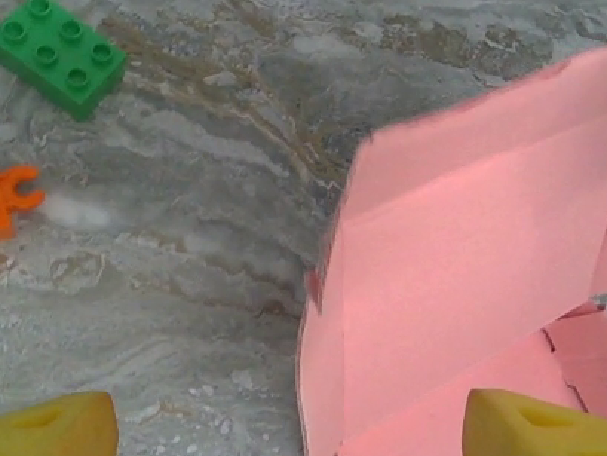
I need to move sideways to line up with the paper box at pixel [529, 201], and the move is 0.08 meters right.
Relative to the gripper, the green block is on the left.
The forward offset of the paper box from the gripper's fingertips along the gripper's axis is 0.12 meters.
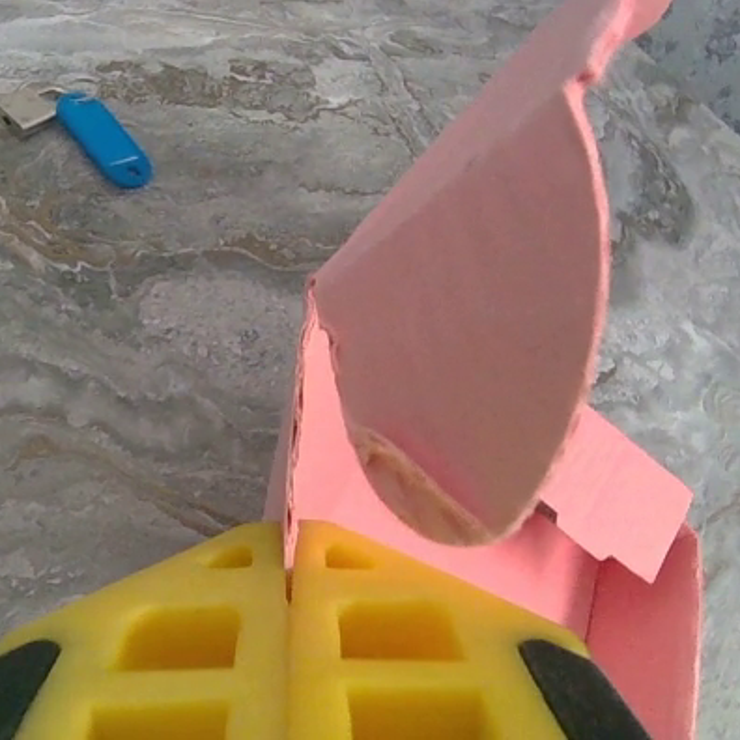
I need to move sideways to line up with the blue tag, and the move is 0.08 meters left.
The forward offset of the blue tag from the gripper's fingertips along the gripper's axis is 0.22 meters.
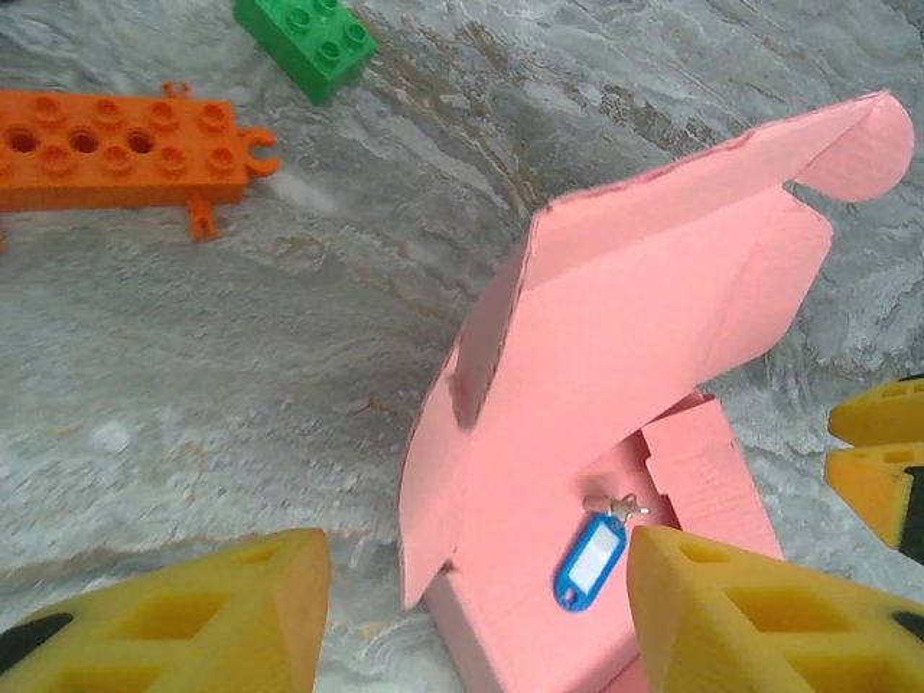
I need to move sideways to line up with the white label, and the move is 0.06 meters right.
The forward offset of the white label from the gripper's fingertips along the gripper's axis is 0.13 meters.
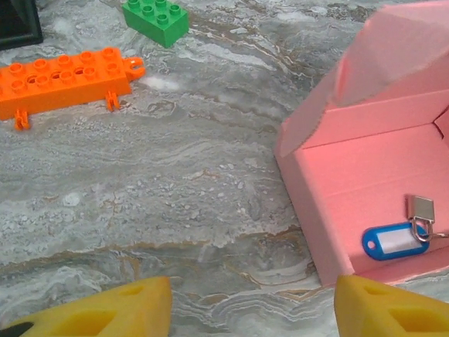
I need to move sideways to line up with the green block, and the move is 0.08 meters left.
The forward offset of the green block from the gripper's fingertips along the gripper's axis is 0.22 meters.
